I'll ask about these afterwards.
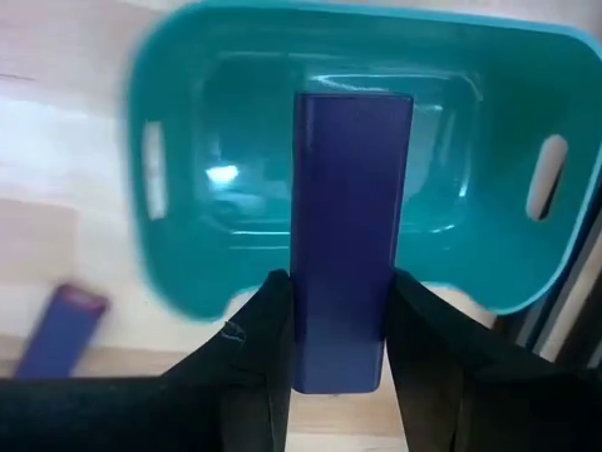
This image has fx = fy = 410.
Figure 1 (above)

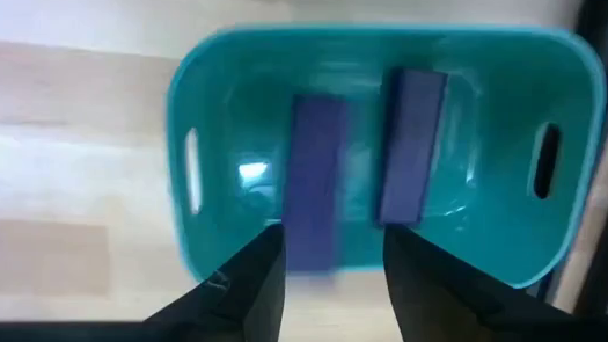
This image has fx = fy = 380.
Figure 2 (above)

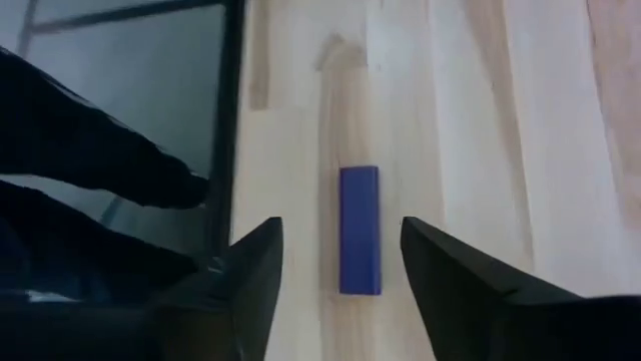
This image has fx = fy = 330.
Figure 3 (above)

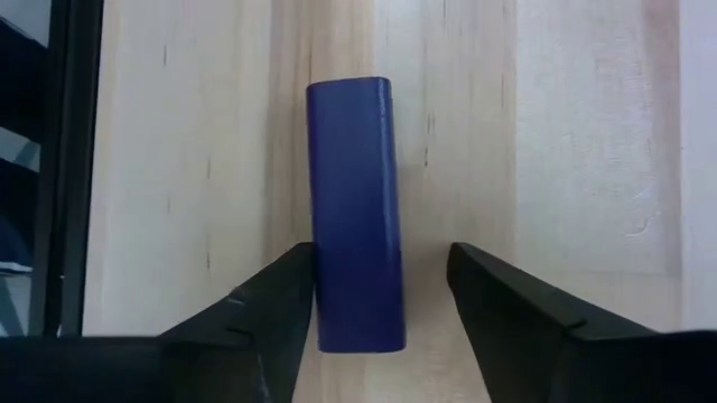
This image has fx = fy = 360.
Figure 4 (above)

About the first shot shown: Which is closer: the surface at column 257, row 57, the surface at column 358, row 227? surface at column 358, row 227
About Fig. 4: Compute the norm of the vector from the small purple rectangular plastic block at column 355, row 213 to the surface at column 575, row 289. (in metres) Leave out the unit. 0.061
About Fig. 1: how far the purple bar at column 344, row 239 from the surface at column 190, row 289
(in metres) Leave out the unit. 0.085
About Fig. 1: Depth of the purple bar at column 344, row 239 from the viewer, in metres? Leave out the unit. 0.092
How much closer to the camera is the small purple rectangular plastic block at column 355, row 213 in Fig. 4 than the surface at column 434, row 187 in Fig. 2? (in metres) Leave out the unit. 0.113
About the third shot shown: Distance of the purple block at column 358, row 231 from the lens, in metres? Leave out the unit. 0.196
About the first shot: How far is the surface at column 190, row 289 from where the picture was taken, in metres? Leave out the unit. 0.156
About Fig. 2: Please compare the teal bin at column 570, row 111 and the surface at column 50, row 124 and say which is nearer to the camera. teal bin at column 570, row 111
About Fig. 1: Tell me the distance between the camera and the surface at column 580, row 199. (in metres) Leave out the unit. 0.148
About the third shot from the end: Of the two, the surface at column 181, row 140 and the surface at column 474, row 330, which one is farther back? surface at column 181, row 140
